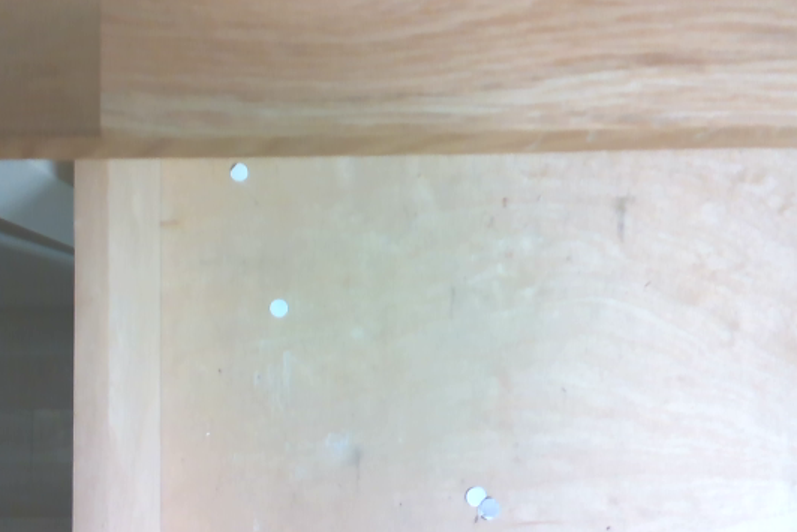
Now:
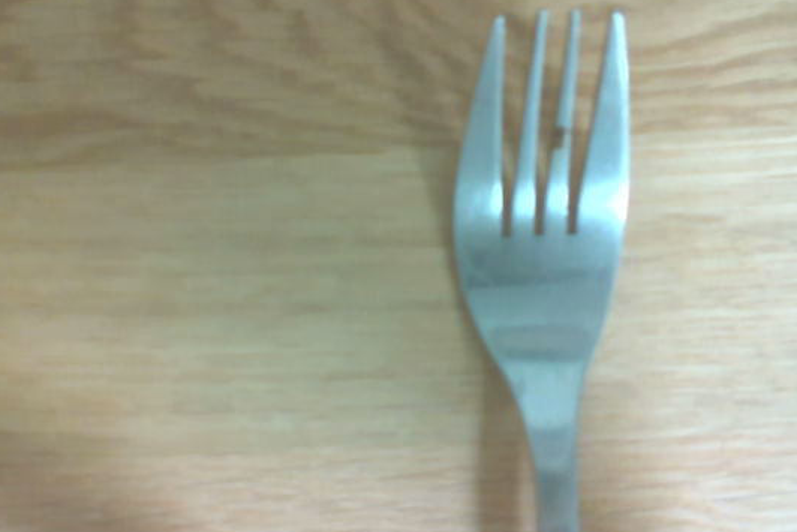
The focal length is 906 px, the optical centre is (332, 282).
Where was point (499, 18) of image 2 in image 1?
out of view
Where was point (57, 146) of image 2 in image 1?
out of view
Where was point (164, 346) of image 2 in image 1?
out of view
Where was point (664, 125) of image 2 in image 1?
out of view
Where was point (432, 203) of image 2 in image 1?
out of view
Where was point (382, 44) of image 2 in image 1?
out of view
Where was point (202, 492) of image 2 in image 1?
out of view
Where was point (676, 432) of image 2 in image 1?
out of view
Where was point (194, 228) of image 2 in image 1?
out of view
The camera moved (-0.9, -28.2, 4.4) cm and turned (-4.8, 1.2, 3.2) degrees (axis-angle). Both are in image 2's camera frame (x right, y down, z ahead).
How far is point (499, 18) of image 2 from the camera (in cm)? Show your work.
Match in image 1: out of view, so can't triangulate
Depth by eye ≈ 15.2 cm
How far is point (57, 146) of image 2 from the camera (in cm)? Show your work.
Match in image 1: out of view, so can't triangulate
Depth by eye ≈ 15.2 cm
